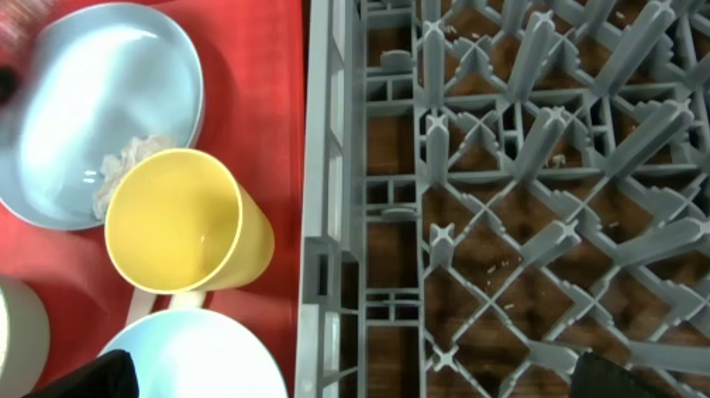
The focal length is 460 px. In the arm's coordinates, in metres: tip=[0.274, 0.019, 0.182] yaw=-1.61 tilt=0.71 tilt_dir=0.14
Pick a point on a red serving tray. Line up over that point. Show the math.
Red serving tray: at (234, 3)
Spot straight below the gripper: (401, 347)
Gap right in the image ≈ -0.127 m
Gap up in the image ≈ 0.260 m
Image right, in the arm's axes = (cos(yaw), sin(yaw)) = (cos(-1.61), sin(-1.61)) = (-0.039, -0.999)
Image up, in the arm's axes = (-sin(yaw), cos(yaw)) = (0.999, -0.039)
Move = gap right · image right + gap up · image up = -0.127 · (-0.039, -0.999) + 0.260 · (0.999, -0.039) = (0.265, 0.117) m
Goal = tip + move = (0.274, 0.019) + (0.265, 0.117) = (0.539, 0.136) m
Length of the move = √(0.265² + 0.117²) = 0.290 m
Lined up before the move (within 0.02 m)? 0.290 ≥ 0.02, so no
